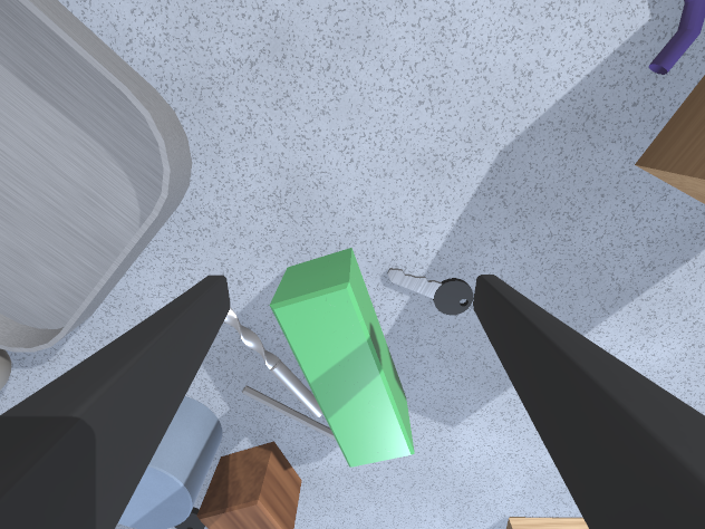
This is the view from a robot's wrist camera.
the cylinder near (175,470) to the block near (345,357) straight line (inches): 4.0
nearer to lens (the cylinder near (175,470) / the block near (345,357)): block
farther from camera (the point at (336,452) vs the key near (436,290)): point at (336,452)
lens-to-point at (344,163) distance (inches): 5.7
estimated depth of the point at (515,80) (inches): 5.2
